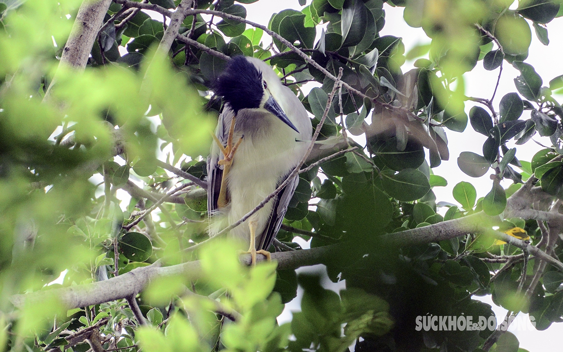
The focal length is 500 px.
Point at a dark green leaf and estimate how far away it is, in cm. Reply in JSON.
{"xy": [399, 156], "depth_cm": 85.4}
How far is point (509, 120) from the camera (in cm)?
85.4
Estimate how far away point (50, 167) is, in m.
0.406
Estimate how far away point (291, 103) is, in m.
1.085
